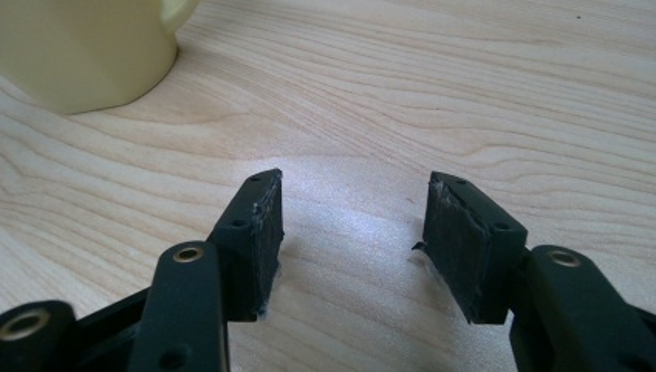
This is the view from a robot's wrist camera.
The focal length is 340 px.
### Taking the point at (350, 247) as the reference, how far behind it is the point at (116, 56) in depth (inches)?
0.9 in

